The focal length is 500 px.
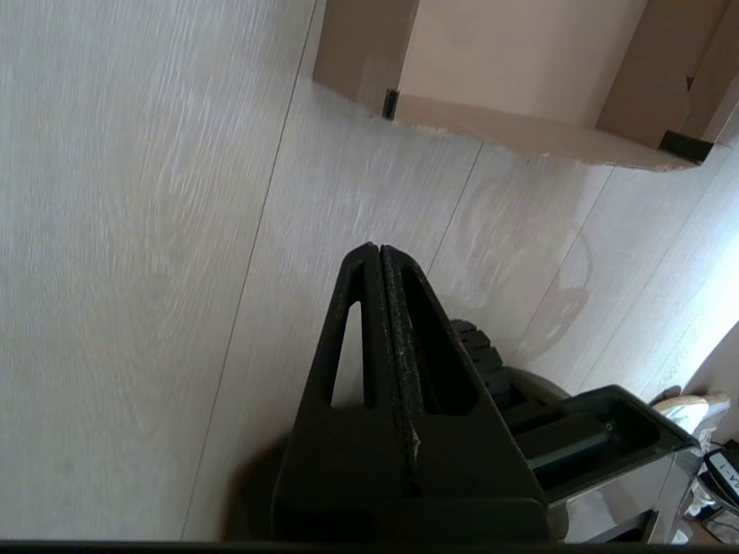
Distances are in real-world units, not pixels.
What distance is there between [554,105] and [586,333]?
35.7 centimetres

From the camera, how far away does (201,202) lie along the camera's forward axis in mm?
361

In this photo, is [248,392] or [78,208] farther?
[248,392]

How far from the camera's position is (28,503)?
0.44 metres

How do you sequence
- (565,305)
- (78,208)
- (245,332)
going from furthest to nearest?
1. (565,305)
2. (245,332)
3. (78,208)

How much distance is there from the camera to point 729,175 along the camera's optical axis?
658 millimetres

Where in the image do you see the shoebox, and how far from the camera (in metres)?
[536, 61], 0.435 metres

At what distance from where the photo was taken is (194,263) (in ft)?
1.27

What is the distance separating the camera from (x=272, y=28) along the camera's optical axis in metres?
0.32

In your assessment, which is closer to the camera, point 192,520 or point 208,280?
point 208,280

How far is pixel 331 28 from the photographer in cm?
32.6

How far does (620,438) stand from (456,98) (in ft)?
1.04

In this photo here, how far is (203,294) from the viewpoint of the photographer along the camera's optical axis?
40.5cm

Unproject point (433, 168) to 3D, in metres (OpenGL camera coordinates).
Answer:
(0.055, 0.096, -0.446)

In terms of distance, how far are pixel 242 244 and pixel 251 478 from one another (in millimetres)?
305

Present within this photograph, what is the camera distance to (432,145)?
0.43 meters

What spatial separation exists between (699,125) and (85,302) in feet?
1.68

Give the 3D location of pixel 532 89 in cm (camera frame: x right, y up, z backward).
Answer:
(14.2, 16.5, -45.1)
